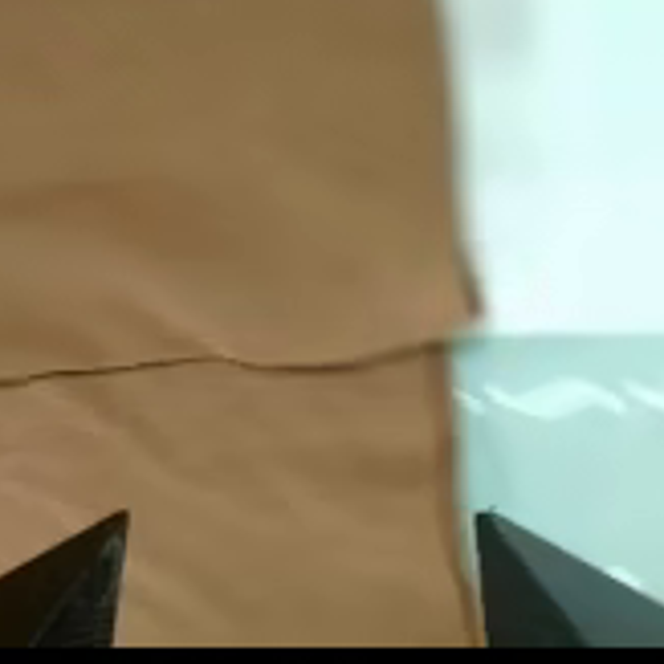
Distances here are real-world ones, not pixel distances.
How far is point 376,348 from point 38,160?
0.117 metres

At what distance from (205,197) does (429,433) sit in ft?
0.310

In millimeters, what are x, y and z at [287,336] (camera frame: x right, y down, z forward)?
(-13, 1, 279)

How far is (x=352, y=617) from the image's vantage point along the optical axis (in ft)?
1.062

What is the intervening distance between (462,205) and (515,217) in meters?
0.014

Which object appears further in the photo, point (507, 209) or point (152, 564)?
point (152, 564)

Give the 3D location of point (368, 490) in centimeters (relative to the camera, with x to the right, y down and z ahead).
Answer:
(1.2, 5.1, 29.6)

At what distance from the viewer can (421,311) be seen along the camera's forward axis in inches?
10.08

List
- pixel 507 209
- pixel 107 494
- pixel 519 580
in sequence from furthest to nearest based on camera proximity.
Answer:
pixel 107 494 > pixel 507 209 > pixel 519 580

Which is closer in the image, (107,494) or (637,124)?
(637,124)

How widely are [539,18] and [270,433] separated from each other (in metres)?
0.152

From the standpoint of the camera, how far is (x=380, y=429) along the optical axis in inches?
11.11

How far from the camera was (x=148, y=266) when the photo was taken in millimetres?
287

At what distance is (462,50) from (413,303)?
0.225 ft

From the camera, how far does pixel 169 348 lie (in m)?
0.300

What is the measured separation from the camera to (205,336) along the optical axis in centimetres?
29.1

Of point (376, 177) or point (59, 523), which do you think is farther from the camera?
point (59, 523)

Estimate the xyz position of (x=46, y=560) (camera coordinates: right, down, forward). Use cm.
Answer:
(-5.1, 4.0, 16.3)

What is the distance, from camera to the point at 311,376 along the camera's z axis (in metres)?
0.283

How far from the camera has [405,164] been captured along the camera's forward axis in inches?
9.35

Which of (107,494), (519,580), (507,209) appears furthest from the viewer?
(107,494)

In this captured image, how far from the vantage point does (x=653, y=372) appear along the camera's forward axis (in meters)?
0.240
